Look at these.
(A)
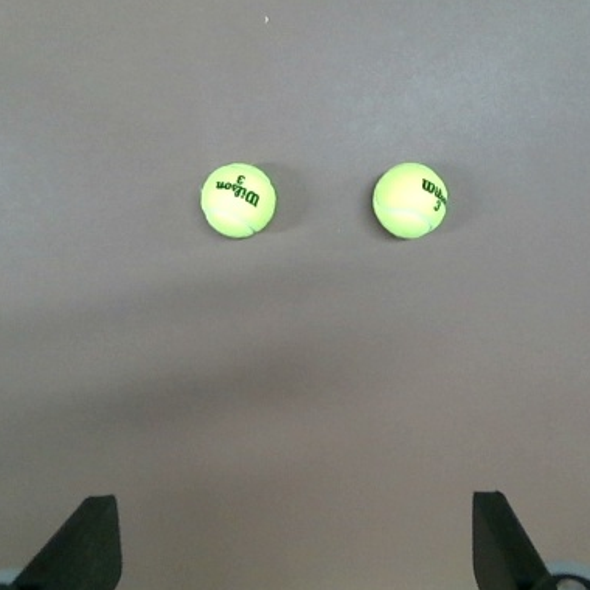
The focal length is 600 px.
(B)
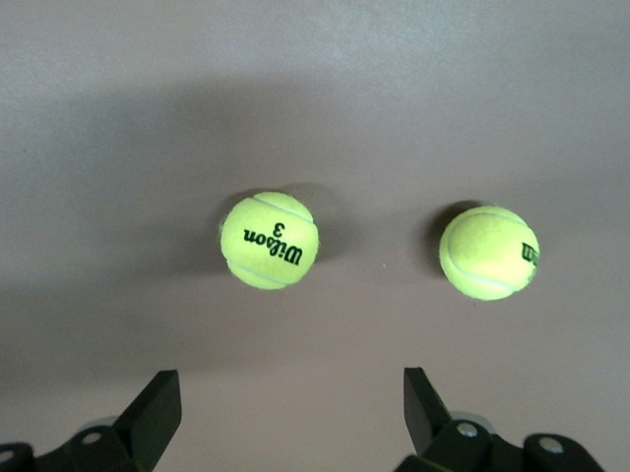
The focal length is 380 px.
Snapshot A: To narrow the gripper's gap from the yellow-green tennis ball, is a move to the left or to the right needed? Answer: right
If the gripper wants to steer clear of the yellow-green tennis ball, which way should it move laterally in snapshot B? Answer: left
